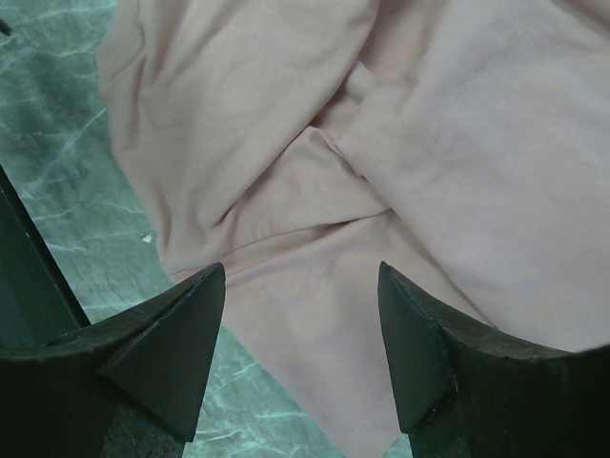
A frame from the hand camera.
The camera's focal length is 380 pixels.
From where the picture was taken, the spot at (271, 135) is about 0.243 m away.
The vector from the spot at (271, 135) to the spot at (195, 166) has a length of 0.056 m.
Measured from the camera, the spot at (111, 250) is 0.268 m away.
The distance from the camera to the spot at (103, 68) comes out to 0.255 m.
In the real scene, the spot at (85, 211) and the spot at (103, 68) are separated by 0.101 m, point to point.
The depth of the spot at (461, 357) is 0.065 m.
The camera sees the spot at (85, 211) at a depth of 0.268 m.
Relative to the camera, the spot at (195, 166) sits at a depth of 0.253 m.
